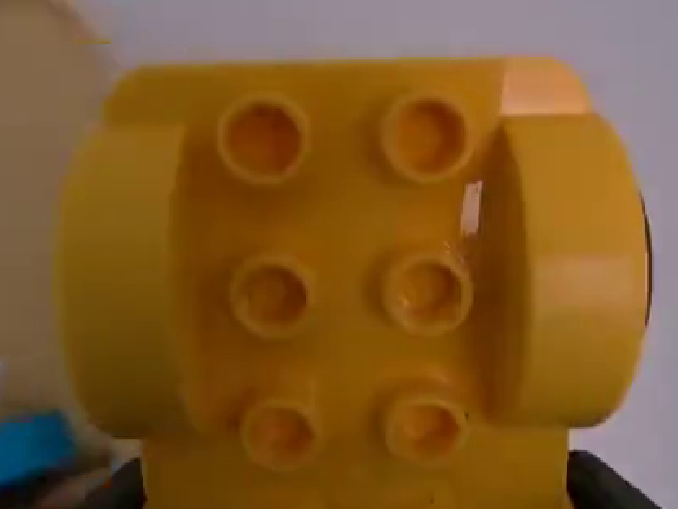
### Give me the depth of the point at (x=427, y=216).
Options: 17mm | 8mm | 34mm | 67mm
67mm

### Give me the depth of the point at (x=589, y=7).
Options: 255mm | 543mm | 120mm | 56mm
255mm

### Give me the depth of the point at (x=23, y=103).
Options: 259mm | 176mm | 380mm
259mm

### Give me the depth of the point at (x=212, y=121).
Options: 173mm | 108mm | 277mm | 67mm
67mm

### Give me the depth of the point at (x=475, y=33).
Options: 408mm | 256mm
256mm

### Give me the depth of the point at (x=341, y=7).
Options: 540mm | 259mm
259mm

